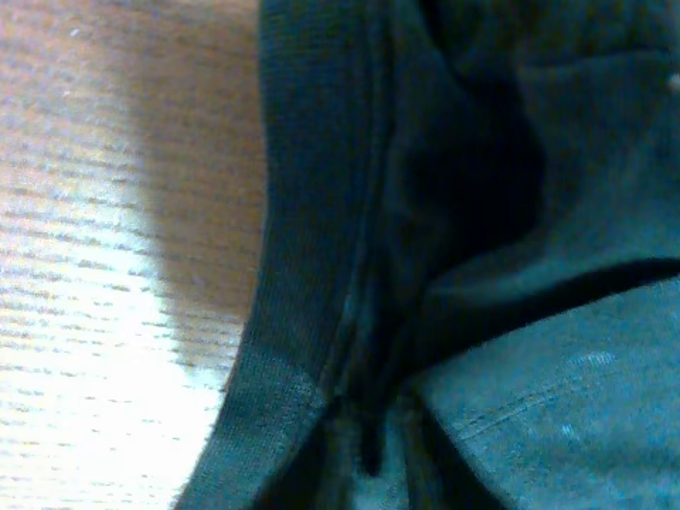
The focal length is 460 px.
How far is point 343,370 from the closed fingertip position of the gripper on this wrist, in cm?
1.2

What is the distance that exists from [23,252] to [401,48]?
0.265 feet

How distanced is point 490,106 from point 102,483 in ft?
0.40

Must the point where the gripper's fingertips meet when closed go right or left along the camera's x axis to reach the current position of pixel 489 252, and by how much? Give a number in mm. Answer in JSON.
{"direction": "right", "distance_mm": 23}

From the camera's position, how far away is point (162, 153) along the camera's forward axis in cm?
8.7

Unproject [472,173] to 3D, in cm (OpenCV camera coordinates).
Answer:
(2.6, -1.6, 8.7)

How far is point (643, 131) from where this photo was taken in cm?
8.4

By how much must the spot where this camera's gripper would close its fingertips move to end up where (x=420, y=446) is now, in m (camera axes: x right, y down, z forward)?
(0.006, -0.004, -0.024)

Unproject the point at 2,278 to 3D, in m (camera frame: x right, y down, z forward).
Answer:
(-0.065, 0.005, 0.094)

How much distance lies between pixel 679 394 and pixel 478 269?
0.203ft

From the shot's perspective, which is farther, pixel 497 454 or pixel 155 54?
pixel 497 454

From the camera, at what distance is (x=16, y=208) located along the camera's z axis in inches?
3.52

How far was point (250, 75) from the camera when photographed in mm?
83

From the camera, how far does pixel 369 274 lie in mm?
91

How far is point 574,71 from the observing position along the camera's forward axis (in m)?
0.08

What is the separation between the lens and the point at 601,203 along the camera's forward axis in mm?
87

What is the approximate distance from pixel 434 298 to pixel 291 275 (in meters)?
0.03

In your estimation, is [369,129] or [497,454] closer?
[369,129]

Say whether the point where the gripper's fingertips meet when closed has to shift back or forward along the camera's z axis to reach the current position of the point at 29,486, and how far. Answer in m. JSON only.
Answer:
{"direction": "forward", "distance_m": 0.017}

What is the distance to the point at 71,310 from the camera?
97 millimetres

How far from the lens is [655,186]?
8.7 cm

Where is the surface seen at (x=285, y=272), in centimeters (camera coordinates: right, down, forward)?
(-1.1, 0.4, 9.3)

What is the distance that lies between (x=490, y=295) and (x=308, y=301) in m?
0.04

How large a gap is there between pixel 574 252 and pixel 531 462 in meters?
0.05
